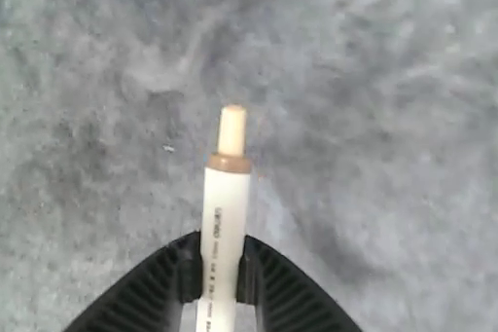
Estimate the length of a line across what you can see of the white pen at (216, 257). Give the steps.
Physical size ~ 1.1 cm
Edges: (202, 257), (239, 259)
Apparent size = sqrt((239 - 202)**2 + (259 - 257)**2) = 37 px
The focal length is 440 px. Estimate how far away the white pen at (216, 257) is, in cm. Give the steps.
Distance from the camera = focal length * physical size / apparent size = 440 * 1.1 / 37 = 13.1 cm
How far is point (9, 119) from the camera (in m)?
0.16
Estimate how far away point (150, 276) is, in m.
0.11
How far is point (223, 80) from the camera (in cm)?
15.2
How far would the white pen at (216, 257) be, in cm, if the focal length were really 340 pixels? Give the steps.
Distance from the camera = focal length * physical size / apparent size = 340 * 1.1 / 37 = 10.1 cm
